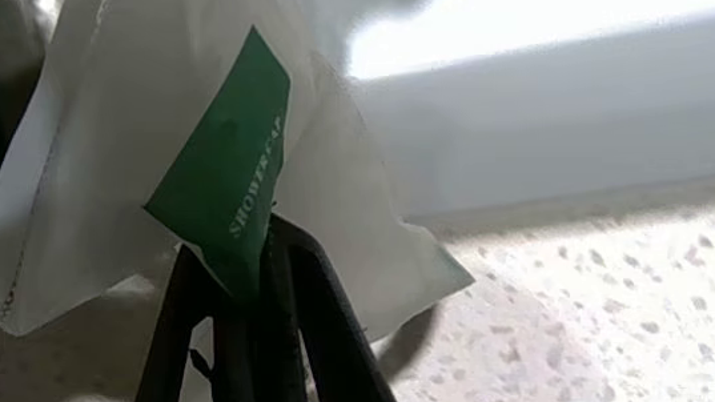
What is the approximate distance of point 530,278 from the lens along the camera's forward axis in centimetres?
21.1

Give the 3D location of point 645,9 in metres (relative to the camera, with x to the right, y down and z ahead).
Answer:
(0.058, -0.039, 0.201)

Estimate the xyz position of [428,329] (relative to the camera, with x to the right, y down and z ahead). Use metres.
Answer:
(0.016, 0.030, 0.212)

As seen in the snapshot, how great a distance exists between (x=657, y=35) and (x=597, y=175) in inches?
1.22

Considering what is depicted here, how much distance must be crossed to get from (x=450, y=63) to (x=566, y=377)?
8.3cm

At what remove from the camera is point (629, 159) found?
209 mm

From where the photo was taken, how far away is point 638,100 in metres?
0.206

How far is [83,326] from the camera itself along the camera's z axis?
19.7 cm

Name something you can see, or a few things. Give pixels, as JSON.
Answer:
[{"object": "green label", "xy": [233, 159]}]

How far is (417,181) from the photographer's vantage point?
7.89 inches

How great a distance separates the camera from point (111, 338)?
20.0 centimetres

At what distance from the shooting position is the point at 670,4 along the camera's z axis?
0.202 m

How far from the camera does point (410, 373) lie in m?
0.216

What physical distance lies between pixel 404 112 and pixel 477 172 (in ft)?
0.071
